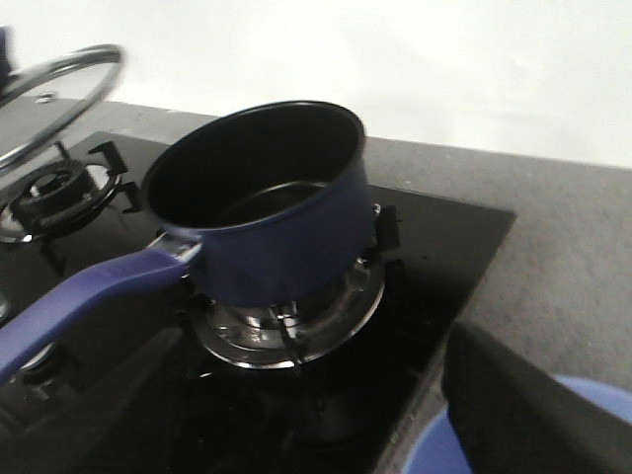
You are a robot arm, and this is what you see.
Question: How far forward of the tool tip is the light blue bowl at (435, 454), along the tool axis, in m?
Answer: 0.10 meters.

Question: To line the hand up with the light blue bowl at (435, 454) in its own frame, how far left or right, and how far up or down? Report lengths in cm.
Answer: Right 6 centimeters / down 13 centimeters.

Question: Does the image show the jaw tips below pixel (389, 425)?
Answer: No.

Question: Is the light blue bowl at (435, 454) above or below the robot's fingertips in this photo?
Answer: Below.

